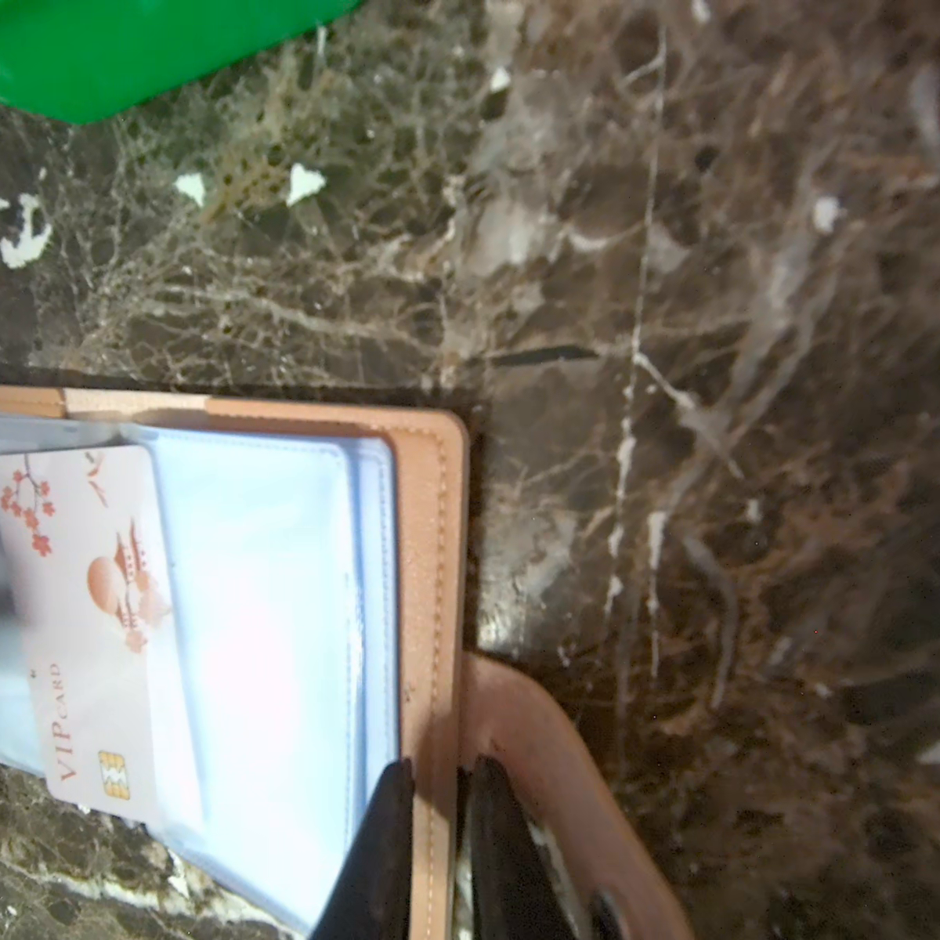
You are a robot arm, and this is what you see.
With pixel columns counted from the left edge, is the green tray at x=70, y=60's column minus the centre column positive or negative?
(1) positive
(2) negative
Answer:
2
In standard image coordinates, is the x value of the pale credit card at x=74, y=500 less than half the image width?
(1) no
(2) yes
Answer:
2
